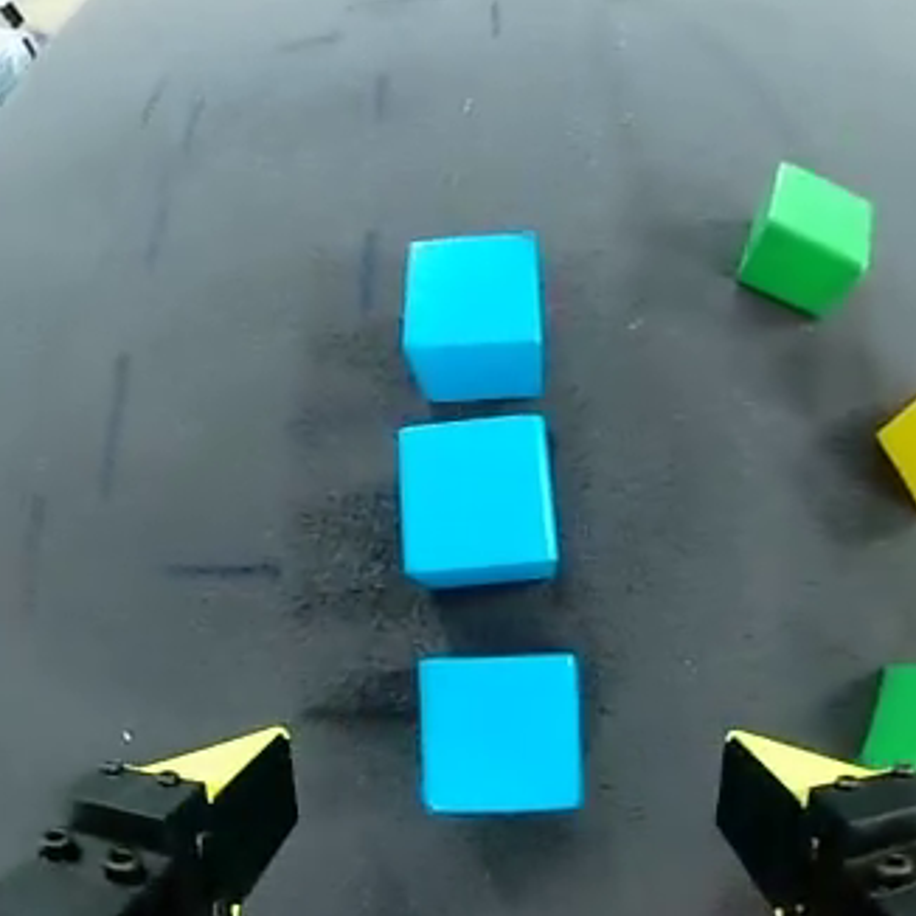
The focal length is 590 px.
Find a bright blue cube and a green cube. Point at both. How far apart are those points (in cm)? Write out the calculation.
Bright blue cube: at (473, 344), depth ≈ 12.3 cm
Green cube: at (805, 257), depth ≈ 13.3 cm
Difference in the image plane ≈ 9.4 cm
Depth difference = 13.3 − 12.3 = 1.0 cm
Total distance = √(difference in the image plane² + depth difference²) = √(9.4² + 1.0²) = 9.5 cm
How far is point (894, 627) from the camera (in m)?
0.135
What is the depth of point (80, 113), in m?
0.197
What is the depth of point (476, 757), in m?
0.105
